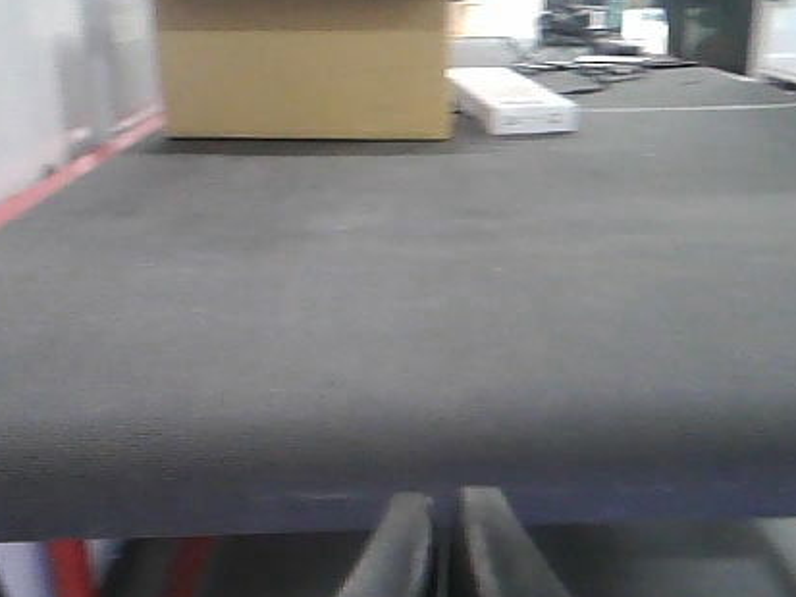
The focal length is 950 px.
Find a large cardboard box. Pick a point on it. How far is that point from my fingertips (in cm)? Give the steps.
Where the fingertips would meet: pixel (448, 553), depth ≈ 12.0 cm
Large cardboard box: pixel (313, 58), depth ≈ 149.4 cm
Ahead = object depth − fingertip depth = 149.4 − 12.0 = 137.4 cm
Right of the fingertips ≈ -21.0 cm
Down from the fingertips ≈ -43.5 cm
Total distance = √(ahead² + right² + down²) = √(137.4² + (-21.0)² + (-43.5)²) = 145.6 cm
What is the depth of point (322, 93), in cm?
151.7
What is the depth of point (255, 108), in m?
1.528
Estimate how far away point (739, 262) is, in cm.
87.7
